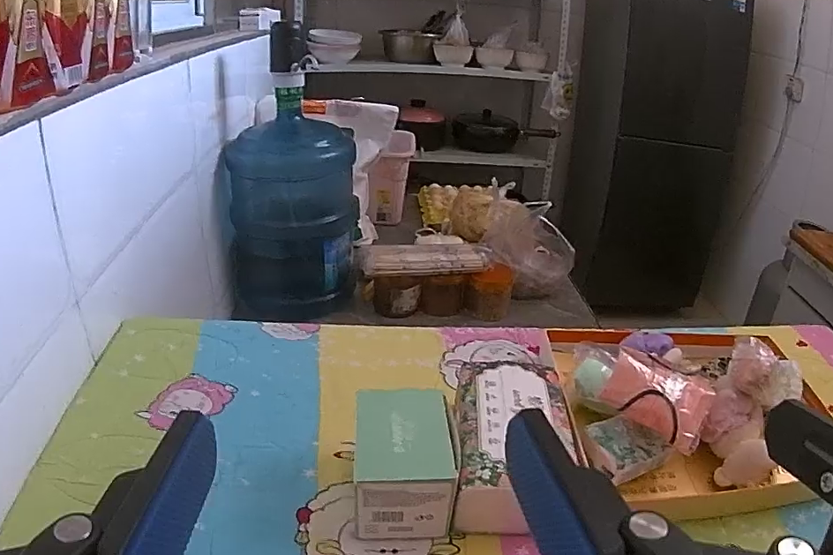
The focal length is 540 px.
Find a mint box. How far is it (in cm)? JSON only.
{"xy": [406, 467], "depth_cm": 32.8}
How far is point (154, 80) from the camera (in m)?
0.673
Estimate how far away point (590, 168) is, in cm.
205.6
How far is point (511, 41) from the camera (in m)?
1.886
